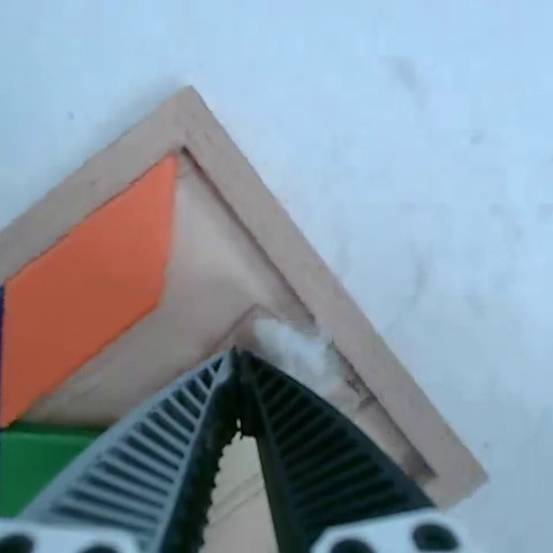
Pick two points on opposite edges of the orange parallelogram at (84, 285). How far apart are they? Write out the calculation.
True size ~ 2.5 cm
Edge pixels: (53, 247), (121, 332)
Apparent size = sqrt((121 - 53)**2 + (332 - 247)**2) = 109 px
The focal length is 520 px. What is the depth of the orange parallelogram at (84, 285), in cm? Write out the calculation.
Distance = focal length * true size / apparent size = 520 * 2.5 / 109 = 11.9 cm
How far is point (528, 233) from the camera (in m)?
0.129
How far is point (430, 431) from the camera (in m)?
0.132
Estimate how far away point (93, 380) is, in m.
0.127
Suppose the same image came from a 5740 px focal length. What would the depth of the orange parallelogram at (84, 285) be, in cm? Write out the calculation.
Distance = focal length * true size / apparent size = 5740 * 2.5 / 109 = 131.7 cm
